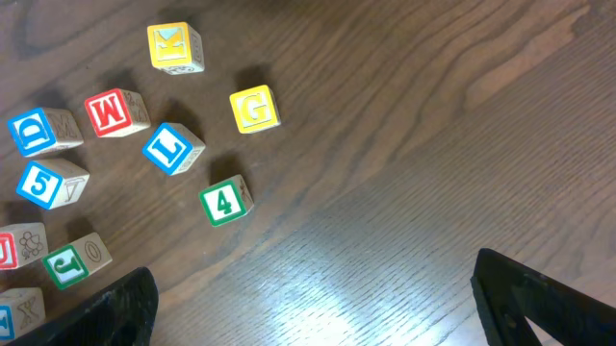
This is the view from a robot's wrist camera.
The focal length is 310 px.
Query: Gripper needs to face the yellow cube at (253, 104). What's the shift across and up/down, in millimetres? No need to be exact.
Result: Left by 40 mm, up by 20 mm.
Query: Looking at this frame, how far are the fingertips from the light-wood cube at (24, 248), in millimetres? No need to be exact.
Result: Roughly 285 mm.
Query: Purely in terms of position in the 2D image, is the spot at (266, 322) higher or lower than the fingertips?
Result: Lower.
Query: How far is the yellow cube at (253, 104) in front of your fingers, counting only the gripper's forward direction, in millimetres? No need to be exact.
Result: Roughly 162 mm.
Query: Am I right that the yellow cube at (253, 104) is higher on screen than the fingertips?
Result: Yes.
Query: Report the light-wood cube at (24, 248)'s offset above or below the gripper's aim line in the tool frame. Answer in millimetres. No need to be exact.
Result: Down by 94 mm.
